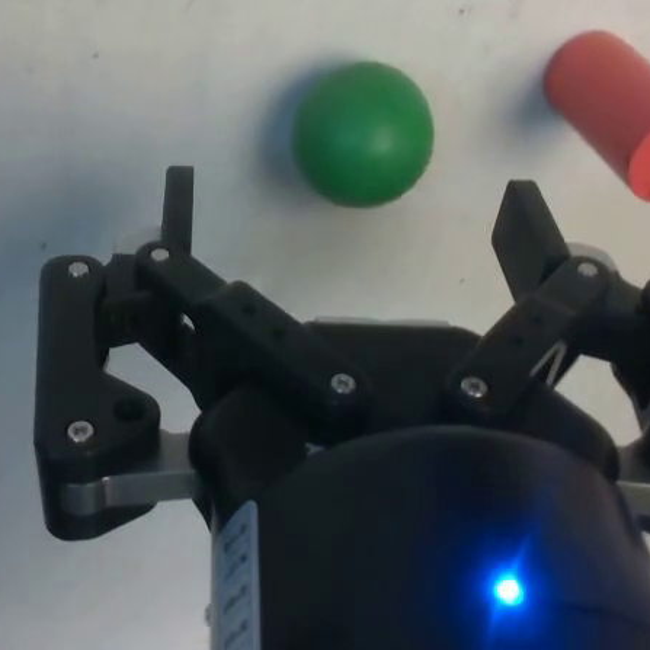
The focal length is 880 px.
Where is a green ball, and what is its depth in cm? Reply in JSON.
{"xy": [362, 134], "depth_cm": 25.8}
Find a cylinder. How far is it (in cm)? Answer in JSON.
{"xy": [626, 112], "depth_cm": 25.5}
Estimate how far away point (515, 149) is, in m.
0.310
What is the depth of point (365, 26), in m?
0.276
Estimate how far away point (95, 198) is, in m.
0.301
